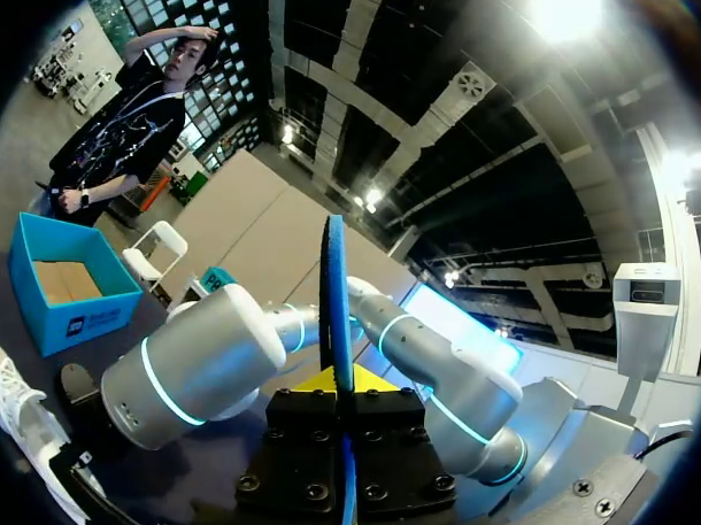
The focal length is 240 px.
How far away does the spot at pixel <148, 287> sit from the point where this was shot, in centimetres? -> 150.9 centimetres
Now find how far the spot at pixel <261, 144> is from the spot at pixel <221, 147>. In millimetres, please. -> 1995 millimetres
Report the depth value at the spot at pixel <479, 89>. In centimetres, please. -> 346.8 centimetres
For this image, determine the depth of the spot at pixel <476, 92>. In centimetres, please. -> 358.0 centimetres
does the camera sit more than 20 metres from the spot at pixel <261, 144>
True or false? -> false
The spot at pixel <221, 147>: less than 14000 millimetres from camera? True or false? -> true
